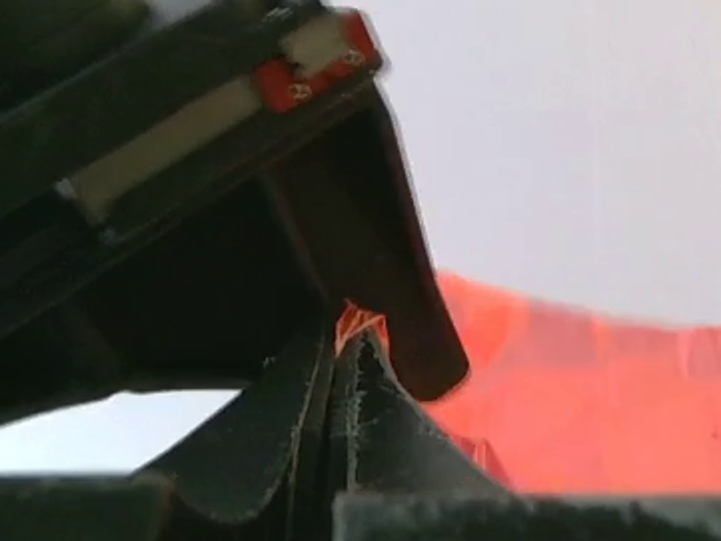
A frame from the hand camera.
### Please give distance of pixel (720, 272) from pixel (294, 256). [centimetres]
54.9

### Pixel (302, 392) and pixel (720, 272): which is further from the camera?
pixel (720, 272)

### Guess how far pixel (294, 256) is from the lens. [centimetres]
13.9

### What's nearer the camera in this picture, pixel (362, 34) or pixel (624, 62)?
pixel (362, 34)

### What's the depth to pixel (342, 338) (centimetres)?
12.8

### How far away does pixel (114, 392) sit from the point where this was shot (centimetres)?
12.8

